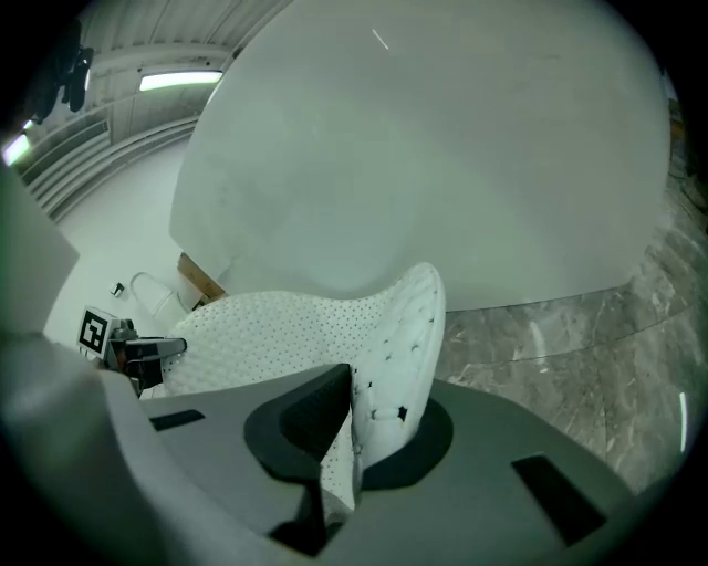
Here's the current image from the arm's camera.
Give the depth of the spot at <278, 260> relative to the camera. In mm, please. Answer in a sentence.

The depth of the spot at <278, 260> is 406 mm.

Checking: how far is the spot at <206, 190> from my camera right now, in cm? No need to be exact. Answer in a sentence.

The spot at <206, 190> lies at roughly 30 cm from the camera.

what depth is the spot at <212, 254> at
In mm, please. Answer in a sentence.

The spot at <212, 254> appears at a camera distance of 488 mm.

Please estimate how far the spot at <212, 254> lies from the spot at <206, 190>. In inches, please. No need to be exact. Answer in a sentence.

Measured point to point, the spot at <212, 254> and the spot at <206, 190> are 10 in apart.

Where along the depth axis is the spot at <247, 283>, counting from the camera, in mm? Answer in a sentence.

The distance between the lens and the spot at <247, 283> is 550 mm.

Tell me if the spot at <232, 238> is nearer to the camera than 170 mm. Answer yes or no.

no

